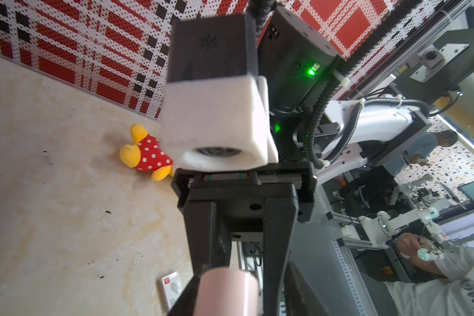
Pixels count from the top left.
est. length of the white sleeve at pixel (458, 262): 12.9 centimetres
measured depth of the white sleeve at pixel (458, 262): 75.8 centimetres
